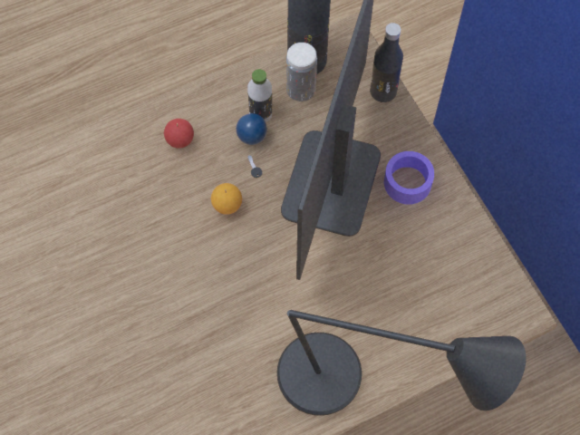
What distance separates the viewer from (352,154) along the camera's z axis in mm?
2191

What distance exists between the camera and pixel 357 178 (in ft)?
7.110

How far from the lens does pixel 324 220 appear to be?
212.6 cm

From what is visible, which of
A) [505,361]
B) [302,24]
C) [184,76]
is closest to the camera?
[505,361]

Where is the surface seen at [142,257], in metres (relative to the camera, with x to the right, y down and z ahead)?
(-0.299, 0.082, 2.101)

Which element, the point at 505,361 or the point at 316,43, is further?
the point at 316,43

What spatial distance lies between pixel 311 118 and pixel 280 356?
544mm

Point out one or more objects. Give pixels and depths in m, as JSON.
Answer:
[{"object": "bottle", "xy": [387, 66], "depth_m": 2.129}]

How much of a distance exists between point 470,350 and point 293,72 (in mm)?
794

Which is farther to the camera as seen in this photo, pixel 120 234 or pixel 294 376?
pixel 120 234

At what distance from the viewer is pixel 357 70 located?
204.8cm

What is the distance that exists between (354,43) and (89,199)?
0.674m

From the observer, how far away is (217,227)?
213.0 cm

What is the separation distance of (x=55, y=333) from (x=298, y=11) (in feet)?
2.628

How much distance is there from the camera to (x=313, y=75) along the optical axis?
7.141ft

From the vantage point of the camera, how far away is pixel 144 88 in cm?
316.8

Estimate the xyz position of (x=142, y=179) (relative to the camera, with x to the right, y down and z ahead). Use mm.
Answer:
(-310, -79, 2175)

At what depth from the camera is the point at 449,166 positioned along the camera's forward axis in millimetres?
2191
